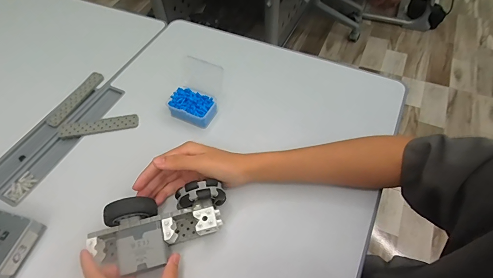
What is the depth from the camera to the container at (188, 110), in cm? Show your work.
Edge pixels: (169, 98), (214, 116)
Physical span parallel to the image plane ≈ 8.0 cm
Span in the image = √((214 - 169)² + (116 - 98)²) = 48 px
Focal length ≈ 310 px
Distance from the camera = focal length · physical span / span in the image = 310 · 8.0 / 48 = 51.7 cm
